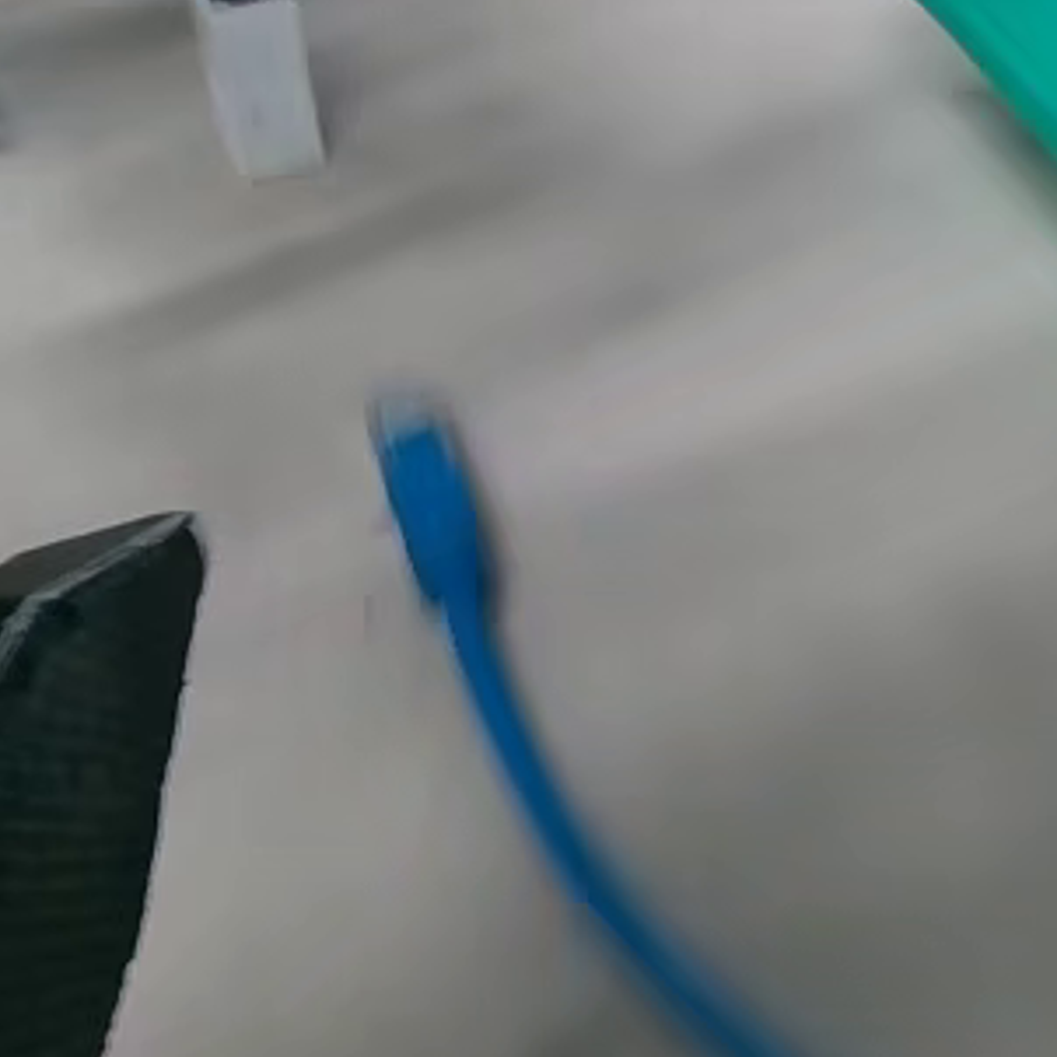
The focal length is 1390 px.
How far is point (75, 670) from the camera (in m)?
0.079
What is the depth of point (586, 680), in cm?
16.8
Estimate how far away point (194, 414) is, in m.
0.210
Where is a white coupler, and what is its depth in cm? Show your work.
Pixel: (257, 71)
Edges: (209, 84), (308, 65)
Span in the image = sqrt((308 - 209)^2 + (84 - 65)^2) = 101 px
Actual span ≈ 1.9 cm
Depth = focal length * actual span / span in the image = 1390 * 1.9 / 101 = 26.1 cm
